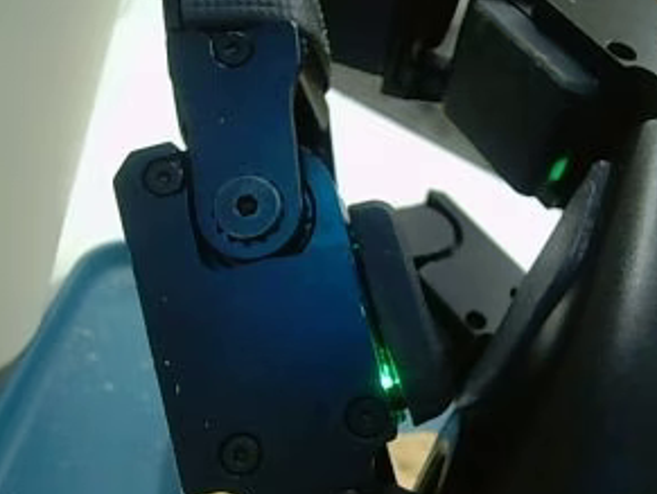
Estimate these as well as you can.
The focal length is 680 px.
[request] the depth at the point at 129,377? Give it in centimetres. Answer in a sentence.
[reply] The z-distance from the camera to the point at 129,377 is 25.1 centimeters.
[request] How far is the point at 421,177 from me, looking through this camera? Give it in centimetres. Answer in a sentence.
[reply] The estimated depth of the point at 421,177 from the camera is 55.1 centimeters.
[request] camera to the point at 217,46 distance pls
Give it in centimetres. Answer in a sentence.
[reply] The camera is separated from the point at 217,46 by 7.5 centimeters.
